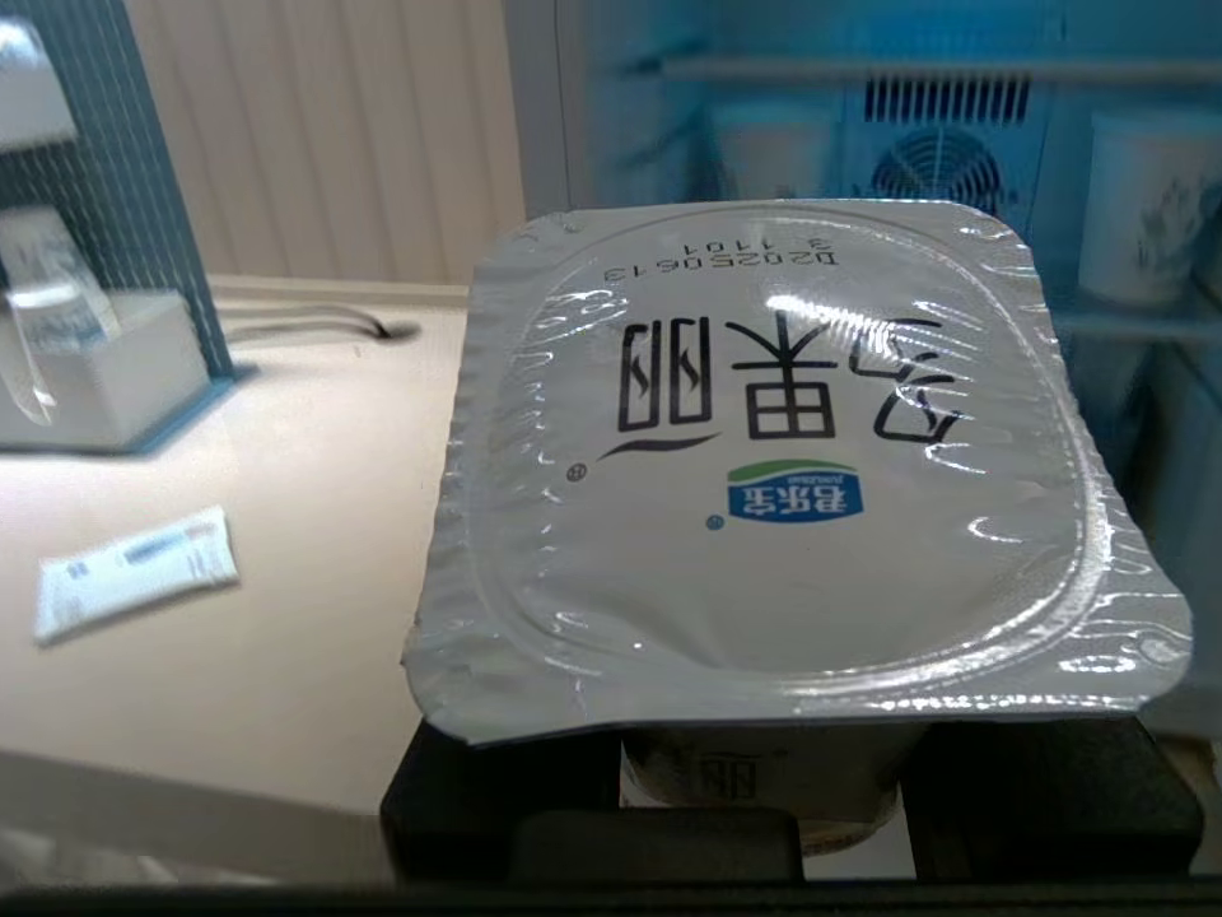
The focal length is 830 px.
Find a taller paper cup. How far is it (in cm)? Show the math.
Pixel: (1150, 203)
Opposite edges: (1154, 304), (1173, 108)
Size in pixels = sqrt((1173 - 1154)^2 + (304 - 108)^2) = 197 px
Real size ≈ 9.7 cm
Depth = focal length * real size / size in pixels = 830 * 9.7 / 197 = 40.9 cm
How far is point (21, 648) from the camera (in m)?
0.532
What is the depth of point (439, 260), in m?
1.017
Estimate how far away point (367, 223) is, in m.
1.007
